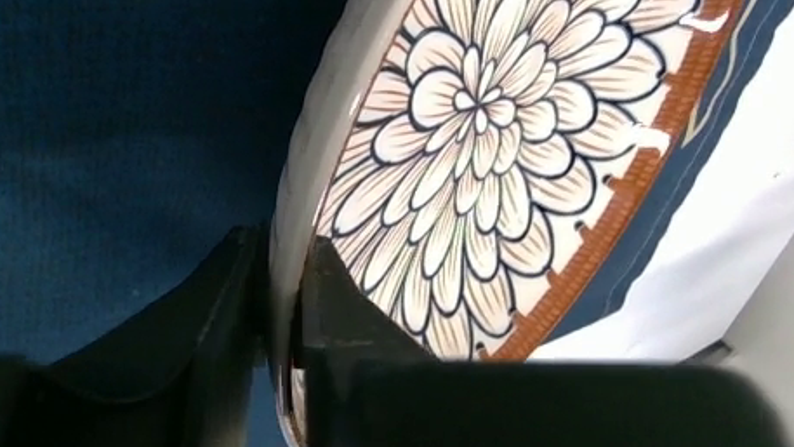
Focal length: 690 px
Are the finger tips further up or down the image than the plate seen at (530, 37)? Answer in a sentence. The finger tips are further down in the image.
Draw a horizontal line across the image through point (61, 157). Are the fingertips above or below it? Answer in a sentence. The fingertips appear below point (61, 157) in the image.
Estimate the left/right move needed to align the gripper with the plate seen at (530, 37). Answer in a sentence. The horizontal offset in the image from the tool tip to the plate is 7.2 centimeters to the right.
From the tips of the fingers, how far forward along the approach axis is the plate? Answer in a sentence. For the fingertips to be even with the plate, the arm must advance 7.5 centimeters.
